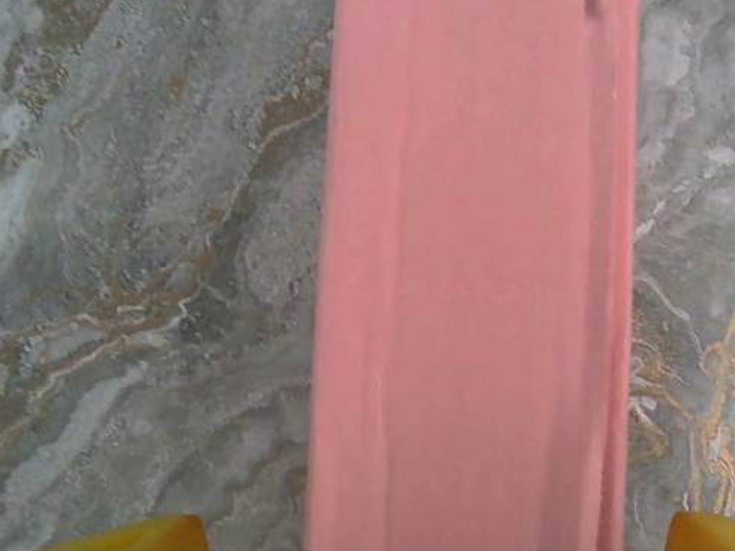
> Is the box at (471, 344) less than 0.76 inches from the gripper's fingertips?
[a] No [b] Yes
[a] No
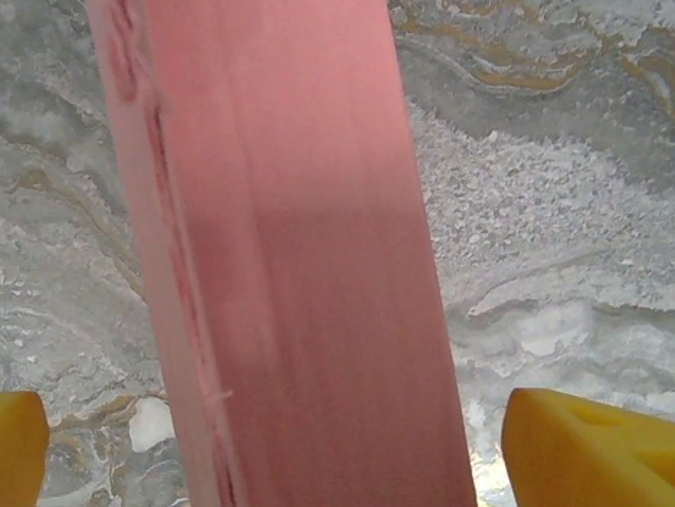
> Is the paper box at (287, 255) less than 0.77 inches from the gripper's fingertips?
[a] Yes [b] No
[b] No
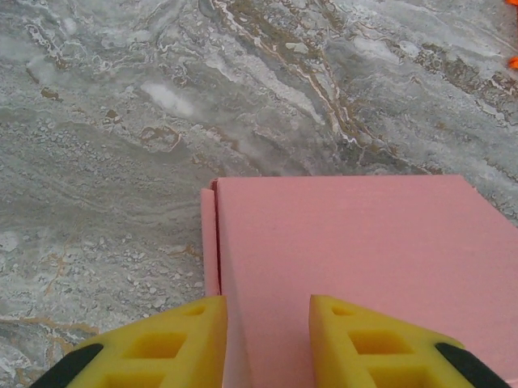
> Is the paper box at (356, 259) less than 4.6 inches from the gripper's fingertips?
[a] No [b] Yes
[b] Yes
